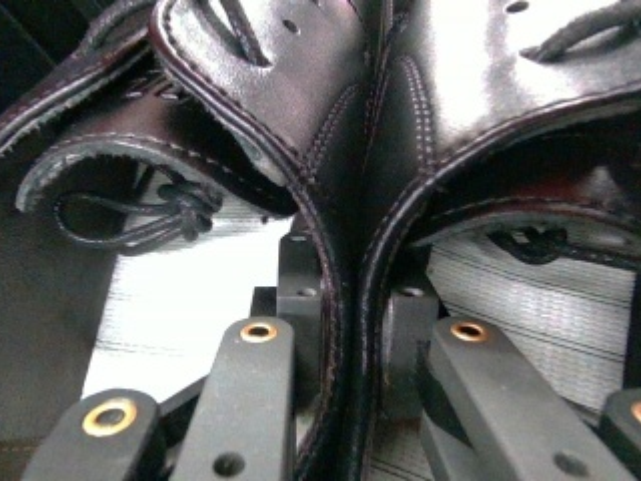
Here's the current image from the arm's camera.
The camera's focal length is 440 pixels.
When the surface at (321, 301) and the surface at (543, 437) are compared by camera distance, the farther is the surface at (321, 301).
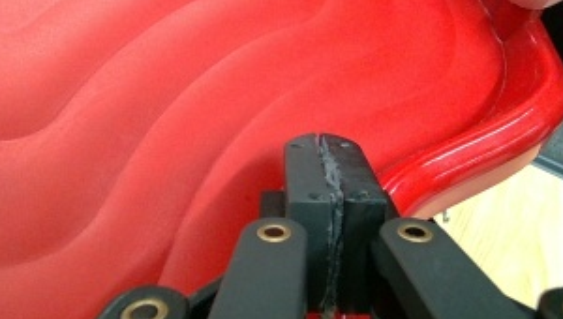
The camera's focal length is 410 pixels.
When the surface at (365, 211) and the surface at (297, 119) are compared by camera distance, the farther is the surface at (297, 119).
